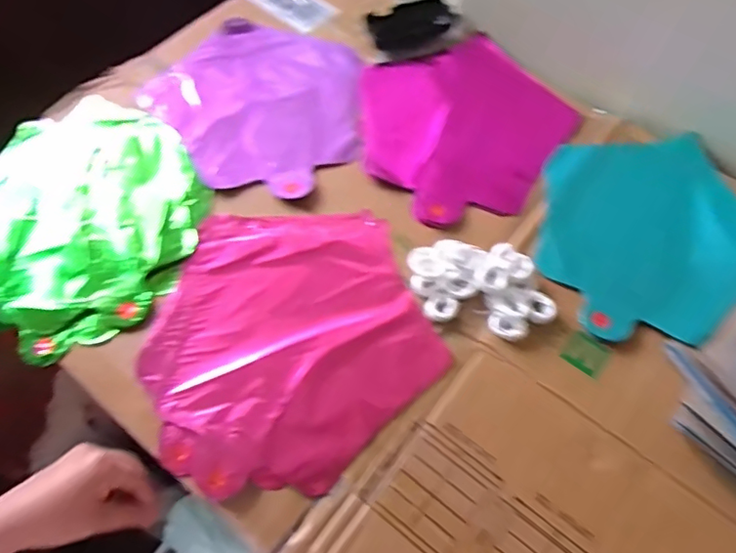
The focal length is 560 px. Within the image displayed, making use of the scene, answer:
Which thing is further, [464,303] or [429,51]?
[429,51]

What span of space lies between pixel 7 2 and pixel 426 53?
2.247 feet

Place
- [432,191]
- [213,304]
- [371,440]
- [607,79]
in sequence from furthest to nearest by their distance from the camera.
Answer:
[607,79]
[432,191]
[213,304]
[371,440]

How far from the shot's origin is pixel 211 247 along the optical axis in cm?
53.1

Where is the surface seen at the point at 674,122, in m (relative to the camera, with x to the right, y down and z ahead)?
(0.346, -0.174, 0.629)

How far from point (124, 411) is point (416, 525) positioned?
0.837 ft

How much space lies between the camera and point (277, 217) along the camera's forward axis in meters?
0.549

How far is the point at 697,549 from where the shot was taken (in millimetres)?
422

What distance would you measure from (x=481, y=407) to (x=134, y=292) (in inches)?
12.72

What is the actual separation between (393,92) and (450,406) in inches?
14.43

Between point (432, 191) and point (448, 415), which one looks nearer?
point (448, 415)

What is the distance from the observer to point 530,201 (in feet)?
1.869

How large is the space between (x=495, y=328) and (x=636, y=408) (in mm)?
133

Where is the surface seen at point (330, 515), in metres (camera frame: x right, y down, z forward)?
(-0.029, 0.185, 0.431)

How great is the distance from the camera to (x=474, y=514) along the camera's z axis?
1.406 ft

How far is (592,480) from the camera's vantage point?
44.4cm

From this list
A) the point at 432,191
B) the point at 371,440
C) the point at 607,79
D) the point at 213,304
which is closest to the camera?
the point at 371,440

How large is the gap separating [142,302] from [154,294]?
0.013 meters

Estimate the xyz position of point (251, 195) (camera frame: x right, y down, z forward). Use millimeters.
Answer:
(-117, -81, 560)

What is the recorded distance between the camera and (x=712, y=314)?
0.502m

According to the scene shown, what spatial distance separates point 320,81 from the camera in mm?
643

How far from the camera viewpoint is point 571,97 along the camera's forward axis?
65.3cm

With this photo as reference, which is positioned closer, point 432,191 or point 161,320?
point 161,320
